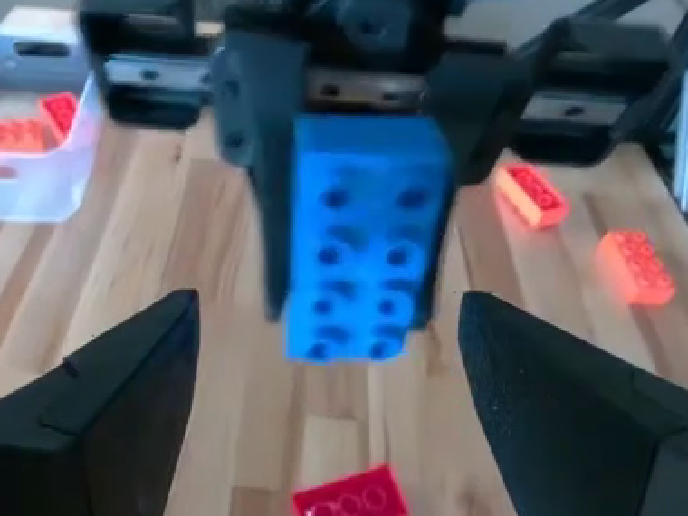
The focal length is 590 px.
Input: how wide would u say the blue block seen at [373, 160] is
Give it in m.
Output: Roughly 0.031 m
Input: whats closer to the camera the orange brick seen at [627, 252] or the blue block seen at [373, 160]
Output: The blue block
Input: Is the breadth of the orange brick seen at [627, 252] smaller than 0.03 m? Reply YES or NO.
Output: NO
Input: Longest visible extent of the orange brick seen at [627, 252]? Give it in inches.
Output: Roughly 2.7 in
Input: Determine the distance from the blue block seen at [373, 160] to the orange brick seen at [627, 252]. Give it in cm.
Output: Roughly 46.7 cm
